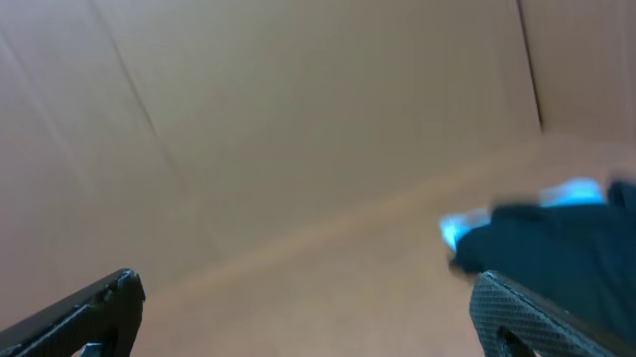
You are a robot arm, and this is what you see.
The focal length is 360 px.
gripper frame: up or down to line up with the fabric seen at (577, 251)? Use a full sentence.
For pointing at the fabric seen at (577, 251), the required vertical shift in the gripper frame is down.
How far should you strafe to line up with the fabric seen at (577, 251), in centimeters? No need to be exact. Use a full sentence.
The TCP must translate sideways to align with the fabric seen at (577, 251), by 25 cm right.
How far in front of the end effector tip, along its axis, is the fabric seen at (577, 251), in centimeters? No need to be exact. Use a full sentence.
The fingertips would come level with the fabric seen at (577, 251) after a forward move of 19 cm.
